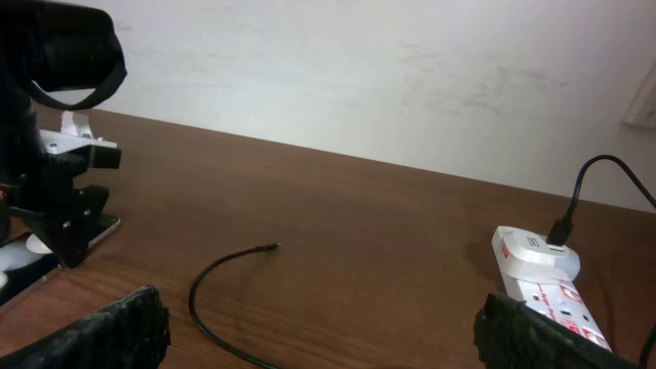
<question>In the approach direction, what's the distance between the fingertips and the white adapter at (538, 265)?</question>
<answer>roughly 19.3 centimetres</answer>
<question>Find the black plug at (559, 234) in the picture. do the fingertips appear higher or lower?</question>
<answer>lower</answer>
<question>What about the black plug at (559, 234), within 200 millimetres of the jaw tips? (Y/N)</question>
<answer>N</answer>
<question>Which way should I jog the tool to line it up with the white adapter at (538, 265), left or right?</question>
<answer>right</answer>
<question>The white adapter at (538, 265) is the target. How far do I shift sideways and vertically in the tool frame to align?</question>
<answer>21.0 centimetres right, 13.8 centimetres down</answer>
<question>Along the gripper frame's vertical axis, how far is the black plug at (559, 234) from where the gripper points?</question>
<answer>11.6 centimetres down</answer>
